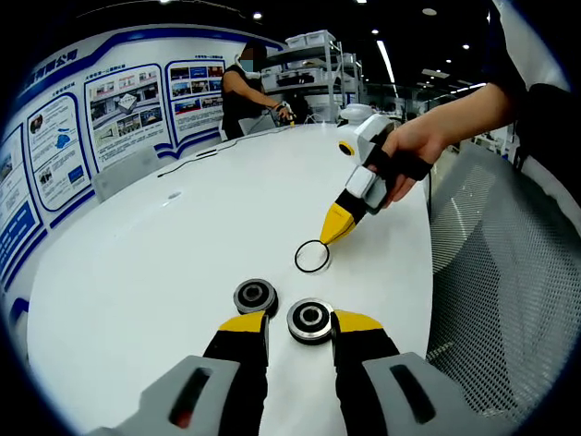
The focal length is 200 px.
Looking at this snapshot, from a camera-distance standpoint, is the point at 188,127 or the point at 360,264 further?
the point at 188,127

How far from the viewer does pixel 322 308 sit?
15.5cm

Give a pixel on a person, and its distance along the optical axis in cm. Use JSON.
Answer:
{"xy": [242, 88], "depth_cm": 121.8}

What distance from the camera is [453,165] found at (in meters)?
0.261

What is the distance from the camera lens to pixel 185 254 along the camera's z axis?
265 millimetres

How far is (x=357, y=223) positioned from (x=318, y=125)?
1556 millimetres

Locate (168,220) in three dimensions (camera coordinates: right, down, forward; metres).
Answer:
(-0.266, 0.004, 0.366)

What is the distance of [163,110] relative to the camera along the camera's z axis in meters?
1.617

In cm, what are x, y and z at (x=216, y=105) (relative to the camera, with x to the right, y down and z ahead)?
(-102.8, -155.1, 224.0)

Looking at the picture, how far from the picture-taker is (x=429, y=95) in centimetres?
381.9

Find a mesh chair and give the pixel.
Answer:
[493,272]

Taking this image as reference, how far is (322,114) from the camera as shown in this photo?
7.623 ft

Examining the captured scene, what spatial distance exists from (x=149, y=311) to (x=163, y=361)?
0.075m

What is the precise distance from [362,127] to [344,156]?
0.419m

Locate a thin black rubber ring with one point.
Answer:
(313, 257)

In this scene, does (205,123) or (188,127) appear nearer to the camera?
(188,127)

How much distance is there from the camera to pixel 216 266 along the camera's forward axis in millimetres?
239

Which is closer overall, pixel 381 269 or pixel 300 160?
pixel 381 269

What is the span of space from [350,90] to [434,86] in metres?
3.759

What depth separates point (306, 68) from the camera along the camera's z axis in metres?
1.983
